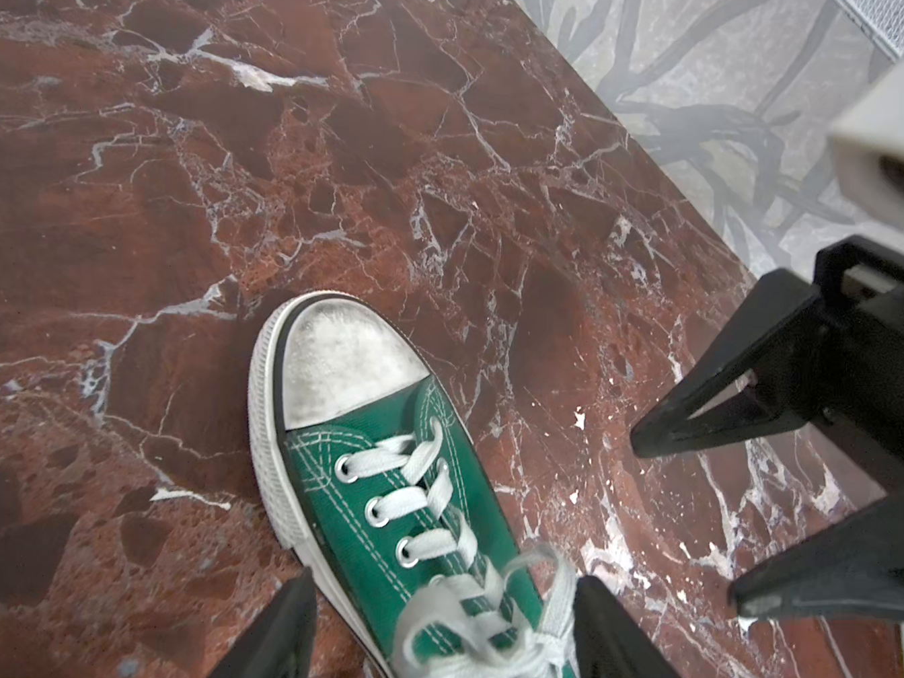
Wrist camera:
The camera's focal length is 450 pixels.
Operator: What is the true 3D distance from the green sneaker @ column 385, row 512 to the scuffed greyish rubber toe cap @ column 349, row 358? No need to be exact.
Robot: 6 centimetres
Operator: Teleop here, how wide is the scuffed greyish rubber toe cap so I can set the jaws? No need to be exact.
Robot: 5 centimetres
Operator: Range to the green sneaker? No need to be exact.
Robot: 16 centimetres
